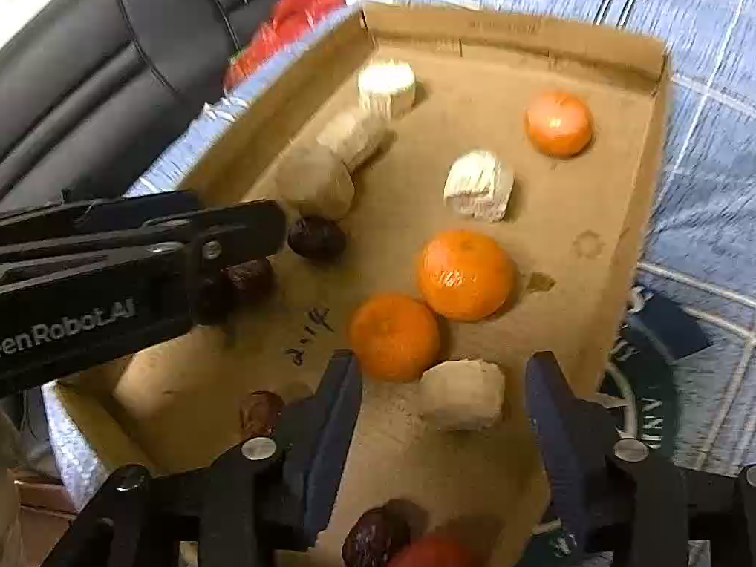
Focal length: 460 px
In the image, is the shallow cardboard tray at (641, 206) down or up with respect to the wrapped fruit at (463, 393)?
up
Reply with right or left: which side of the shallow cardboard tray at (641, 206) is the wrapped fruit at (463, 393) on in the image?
left
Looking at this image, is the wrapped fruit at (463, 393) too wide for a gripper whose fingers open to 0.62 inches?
yes
